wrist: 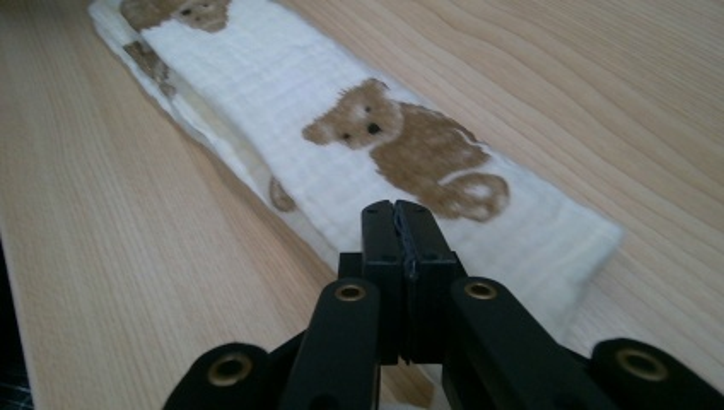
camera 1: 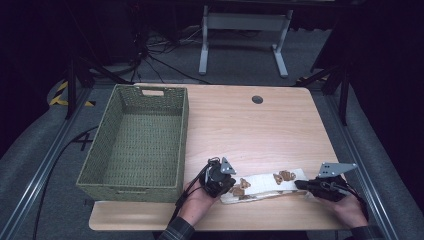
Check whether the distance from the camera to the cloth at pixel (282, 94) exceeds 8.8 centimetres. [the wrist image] Yes
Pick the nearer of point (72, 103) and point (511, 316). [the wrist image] point (511, 316)
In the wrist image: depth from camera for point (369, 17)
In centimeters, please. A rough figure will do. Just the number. 20
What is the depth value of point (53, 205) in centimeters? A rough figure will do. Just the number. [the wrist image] 16
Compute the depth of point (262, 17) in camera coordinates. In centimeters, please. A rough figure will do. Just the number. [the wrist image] 19
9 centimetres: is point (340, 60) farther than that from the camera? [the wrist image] Yes
